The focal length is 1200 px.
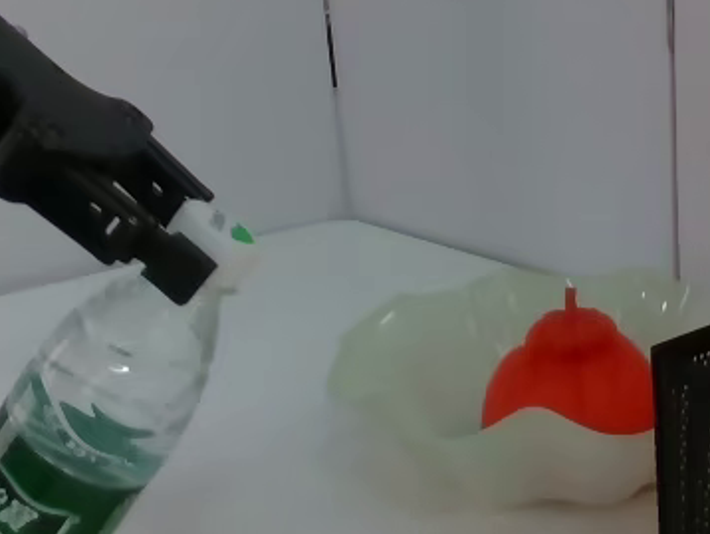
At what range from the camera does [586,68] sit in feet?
2.546

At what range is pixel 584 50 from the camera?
2.541 ft

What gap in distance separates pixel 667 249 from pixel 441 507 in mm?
293

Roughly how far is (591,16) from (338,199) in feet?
1.221

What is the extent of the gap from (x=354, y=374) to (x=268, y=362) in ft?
0.547

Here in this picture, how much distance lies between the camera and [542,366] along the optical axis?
0.531 meters

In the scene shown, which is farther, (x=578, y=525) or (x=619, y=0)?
(x=619, y=0)

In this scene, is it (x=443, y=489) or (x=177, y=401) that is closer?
(x=177, y=401)

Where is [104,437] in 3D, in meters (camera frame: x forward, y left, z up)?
(0.421, 0.086, -0.059)

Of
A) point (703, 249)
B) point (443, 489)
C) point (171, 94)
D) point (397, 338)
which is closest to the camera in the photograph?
point (443, 489)

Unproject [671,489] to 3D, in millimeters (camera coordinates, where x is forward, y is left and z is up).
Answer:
(397, -105, -74)

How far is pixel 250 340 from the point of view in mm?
782

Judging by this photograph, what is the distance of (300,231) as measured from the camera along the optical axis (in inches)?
41.55

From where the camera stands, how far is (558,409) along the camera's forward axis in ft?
1.693

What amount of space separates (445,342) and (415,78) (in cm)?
37.0

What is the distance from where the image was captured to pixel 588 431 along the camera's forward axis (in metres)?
0.462

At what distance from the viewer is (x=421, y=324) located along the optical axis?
24.75 inches

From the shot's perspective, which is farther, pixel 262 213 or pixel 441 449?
pixel 262 213

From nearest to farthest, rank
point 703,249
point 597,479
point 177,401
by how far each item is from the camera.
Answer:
point 177,401, point 597,479, point 703,249

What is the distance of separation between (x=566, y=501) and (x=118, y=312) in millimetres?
213

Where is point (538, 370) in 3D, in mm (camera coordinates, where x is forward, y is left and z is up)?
(531, -82, -46)

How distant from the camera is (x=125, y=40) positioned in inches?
37.72

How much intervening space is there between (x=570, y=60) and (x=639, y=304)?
0.216 m
